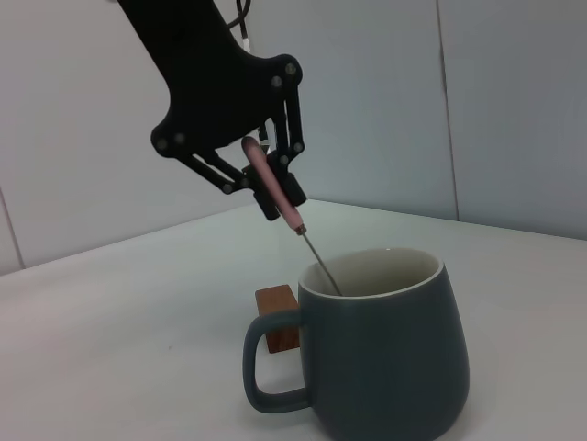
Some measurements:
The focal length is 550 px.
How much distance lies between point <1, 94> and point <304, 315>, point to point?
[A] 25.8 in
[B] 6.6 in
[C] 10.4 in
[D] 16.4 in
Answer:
[A] 25.8 in
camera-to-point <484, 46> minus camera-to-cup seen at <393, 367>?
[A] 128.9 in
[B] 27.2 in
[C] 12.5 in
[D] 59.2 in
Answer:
[C] 12.5 in
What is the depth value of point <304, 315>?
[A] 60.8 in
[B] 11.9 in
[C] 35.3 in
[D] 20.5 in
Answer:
[B] 11.9 in
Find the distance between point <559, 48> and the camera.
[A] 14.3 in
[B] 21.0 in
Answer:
[B] 21.0 in
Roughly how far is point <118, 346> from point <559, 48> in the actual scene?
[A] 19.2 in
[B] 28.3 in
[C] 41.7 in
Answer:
[A] 19.2 in
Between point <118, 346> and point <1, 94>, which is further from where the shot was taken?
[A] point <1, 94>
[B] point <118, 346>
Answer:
[A] point <1, 94>
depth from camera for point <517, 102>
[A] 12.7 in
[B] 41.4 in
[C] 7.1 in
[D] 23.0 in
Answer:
[D] 23.0 in
